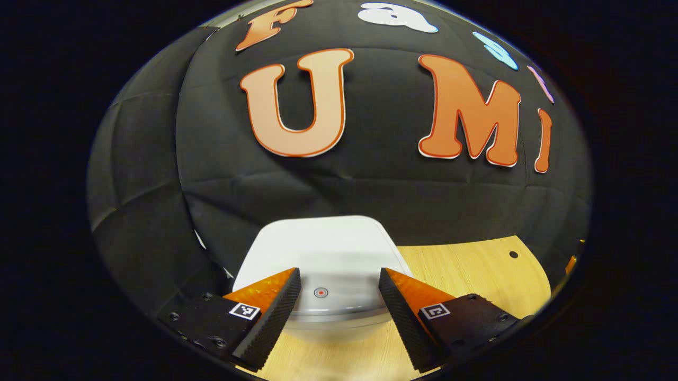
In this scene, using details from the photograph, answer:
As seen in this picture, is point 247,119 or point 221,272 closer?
point 247,119

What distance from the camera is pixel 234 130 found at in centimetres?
39.0

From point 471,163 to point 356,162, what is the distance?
1.080ft

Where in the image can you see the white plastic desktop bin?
[331,323]

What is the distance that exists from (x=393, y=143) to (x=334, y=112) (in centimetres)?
16.0

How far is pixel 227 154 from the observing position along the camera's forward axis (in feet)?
1.395

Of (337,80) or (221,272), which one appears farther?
(221,272)

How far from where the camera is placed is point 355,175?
431 mm

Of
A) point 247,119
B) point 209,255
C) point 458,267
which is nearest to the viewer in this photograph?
point 247,119

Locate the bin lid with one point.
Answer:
(323, 254)

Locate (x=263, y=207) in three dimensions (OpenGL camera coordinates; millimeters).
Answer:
(-248, -53, -518)

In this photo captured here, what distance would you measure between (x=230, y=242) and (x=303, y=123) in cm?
64.7

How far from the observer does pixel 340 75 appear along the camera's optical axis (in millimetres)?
287

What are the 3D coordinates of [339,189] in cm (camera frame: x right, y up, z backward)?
(0.3, 1.0, -46.1)

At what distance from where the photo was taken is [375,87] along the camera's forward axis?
305mm

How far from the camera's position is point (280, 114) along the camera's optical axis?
0.361m

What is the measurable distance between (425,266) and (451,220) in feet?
0.690

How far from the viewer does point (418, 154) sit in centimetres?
37.7

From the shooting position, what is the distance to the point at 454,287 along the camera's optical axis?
15.16 inches
